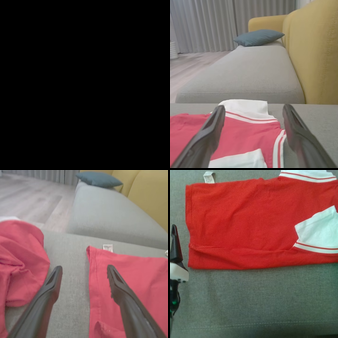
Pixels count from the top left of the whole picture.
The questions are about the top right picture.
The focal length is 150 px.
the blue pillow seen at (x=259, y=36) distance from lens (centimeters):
166
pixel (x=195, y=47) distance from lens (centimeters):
396
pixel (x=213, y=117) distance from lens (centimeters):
9
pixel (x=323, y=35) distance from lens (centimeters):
45
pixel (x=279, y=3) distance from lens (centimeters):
337
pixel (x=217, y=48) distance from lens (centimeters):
389
